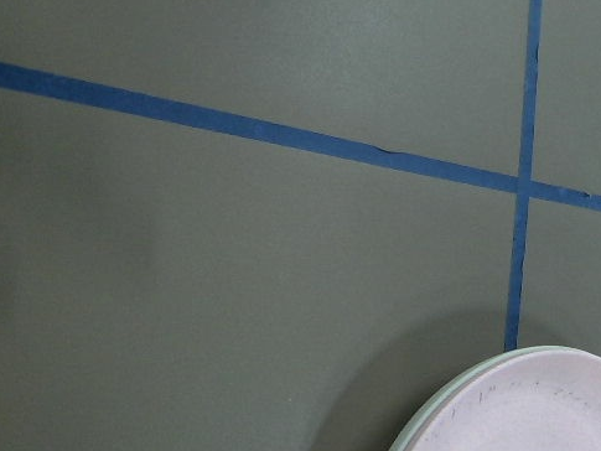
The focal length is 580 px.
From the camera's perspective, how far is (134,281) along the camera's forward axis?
0.837 feet

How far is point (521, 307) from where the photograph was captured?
334 millimetres

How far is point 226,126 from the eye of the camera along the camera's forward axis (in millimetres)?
272

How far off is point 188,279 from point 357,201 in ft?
0.308

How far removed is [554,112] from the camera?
0.349 meters

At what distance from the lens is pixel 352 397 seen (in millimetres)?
291

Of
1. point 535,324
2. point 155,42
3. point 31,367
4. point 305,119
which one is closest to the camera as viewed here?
point 31,367

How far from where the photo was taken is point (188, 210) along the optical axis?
26.5 centimetres

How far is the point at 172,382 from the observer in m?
0.259

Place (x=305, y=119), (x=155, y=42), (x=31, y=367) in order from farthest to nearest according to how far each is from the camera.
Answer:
(x=305, y=119) > (x=155, y=42) > (x=31, y=367)

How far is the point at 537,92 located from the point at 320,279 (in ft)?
0.592

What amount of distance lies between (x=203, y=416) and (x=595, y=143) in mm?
289

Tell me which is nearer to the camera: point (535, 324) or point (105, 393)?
point (105, 393)

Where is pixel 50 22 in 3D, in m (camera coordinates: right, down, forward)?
(-0.104, -0.084, 0.246)

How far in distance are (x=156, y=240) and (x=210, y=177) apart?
0.123 ft

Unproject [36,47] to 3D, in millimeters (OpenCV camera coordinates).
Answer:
(-108, -73, 244)

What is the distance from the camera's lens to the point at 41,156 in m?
0.243

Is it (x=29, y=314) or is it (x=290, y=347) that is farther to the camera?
(x=290, y=347)

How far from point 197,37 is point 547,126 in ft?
0.701

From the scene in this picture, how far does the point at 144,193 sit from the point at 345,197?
0.322 ft

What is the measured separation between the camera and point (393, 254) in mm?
303

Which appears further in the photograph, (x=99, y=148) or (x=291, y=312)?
(x=291, y=312)

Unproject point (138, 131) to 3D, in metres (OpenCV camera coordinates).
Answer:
(-0.071, -0.041, 0.258)
